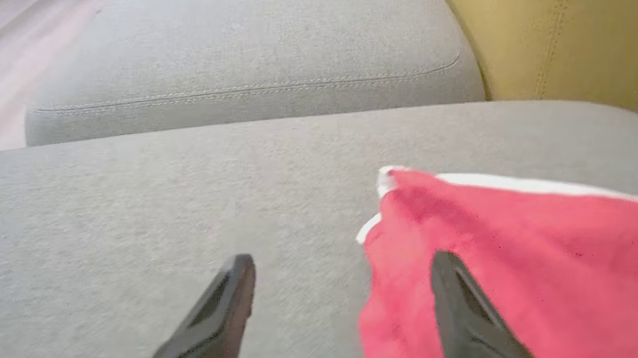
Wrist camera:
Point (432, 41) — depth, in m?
It's 0.523 meters away.

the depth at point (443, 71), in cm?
The depth is 50.1 centimeters.

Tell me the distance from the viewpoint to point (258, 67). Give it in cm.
Approximately 50.6 centimeters.

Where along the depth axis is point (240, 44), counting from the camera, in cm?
Somewhere near 53.0 centimeters.

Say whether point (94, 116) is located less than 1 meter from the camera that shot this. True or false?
true

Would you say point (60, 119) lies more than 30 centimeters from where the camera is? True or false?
true

